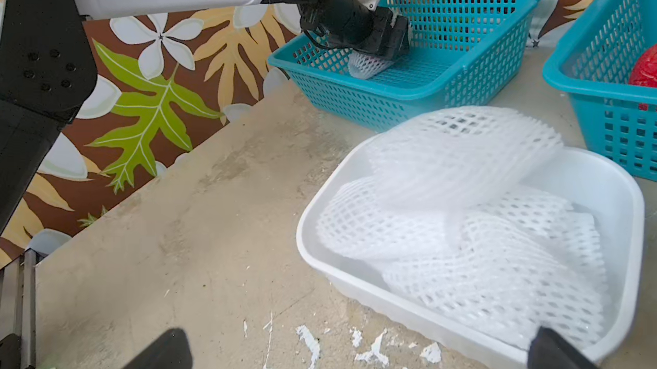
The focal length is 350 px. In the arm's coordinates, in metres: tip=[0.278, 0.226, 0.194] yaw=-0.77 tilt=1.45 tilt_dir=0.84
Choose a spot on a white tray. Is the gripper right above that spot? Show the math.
White tray: pixel (629, 216)
Spot straight below the gripper: below the image
Gap right in the image ≈ 0.147 m
Gap up in the image ≈ 0.117 m
Image right, in the arm's axes = (cos(yaw), sin(yaw)) = (cos(-0.77), sin(-0.77)) = (0.718, -0.696)
Image up, in the arm's axes = (-sin(yaw), cos(yaw)) = (0.696, 0.718)
Move = gap right · image right + gap up · image up = 0.147 · (0.718, -0.696) + 0.117 · (0.696, 0.718) = (0.187, -0.018) m
Target = tip + move = (0.278, 0.226) + (0.187, -0.018) = (0.465, 0.208) m
Distance to move = √(0.187² + (-0.018)²) = 0.188 m
Lined up (within 0.02 m)? 0.188 ≥ 0.02, so no
